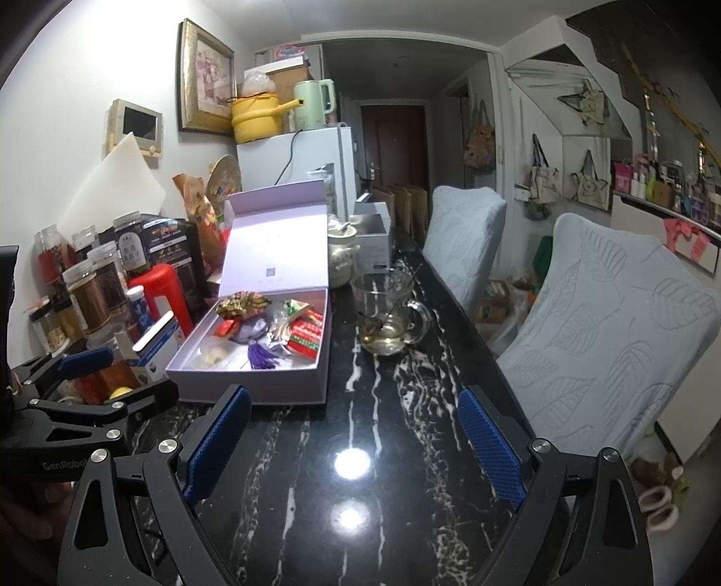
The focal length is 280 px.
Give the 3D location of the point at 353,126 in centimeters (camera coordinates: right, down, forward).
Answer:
(-1.9, -246.4, 320.6)

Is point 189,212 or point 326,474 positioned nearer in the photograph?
point 326,474

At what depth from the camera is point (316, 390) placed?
0.323 metres

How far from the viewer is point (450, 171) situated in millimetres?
3028

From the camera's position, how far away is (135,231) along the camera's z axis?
0.364 m

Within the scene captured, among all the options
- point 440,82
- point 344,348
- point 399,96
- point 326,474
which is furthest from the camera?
point 399,96

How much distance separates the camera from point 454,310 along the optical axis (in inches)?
20.26

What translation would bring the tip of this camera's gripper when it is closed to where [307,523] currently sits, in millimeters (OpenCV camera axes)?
(-44, 161, 66)

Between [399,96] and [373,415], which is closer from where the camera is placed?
[373,415]

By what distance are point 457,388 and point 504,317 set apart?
1.619m

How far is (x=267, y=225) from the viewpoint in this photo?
0.566 m

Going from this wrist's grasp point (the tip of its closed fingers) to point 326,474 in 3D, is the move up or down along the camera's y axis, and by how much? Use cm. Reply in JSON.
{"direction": "down", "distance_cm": 13.3}

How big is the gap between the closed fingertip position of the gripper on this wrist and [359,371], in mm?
261

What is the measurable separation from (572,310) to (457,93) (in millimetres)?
3090

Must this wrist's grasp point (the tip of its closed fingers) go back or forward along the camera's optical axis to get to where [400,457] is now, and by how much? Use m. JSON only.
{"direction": "forward", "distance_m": 0.128}

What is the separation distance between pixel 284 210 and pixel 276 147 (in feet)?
2.153

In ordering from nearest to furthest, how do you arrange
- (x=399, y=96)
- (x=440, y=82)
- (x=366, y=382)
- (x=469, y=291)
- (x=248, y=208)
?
(x=366, y=382)
(x=248, y=208)
(x=469, y=291)
(x=440, y=82)
(x=399, y=96)

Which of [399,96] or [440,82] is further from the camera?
[399,96]

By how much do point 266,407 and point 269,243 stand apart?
343 millimetres

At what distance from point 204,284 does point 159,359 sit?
24.7cm

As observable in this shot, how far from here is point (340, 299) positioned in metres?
0.591

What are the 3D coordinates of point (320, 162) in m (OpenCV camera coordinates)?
(-0.147, -0.612, 1.058)

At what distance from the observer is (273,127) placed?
0.976 m

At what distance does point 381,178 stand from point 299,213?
139.54 inches

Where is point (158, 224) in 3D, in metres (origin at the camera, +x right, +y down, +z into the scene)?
(-0.410, -0.174, 0.455)

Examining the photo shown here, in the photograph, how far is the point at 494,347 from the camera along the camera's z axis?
150.5 cm

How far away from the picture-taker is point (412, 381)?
35.9 centimetres
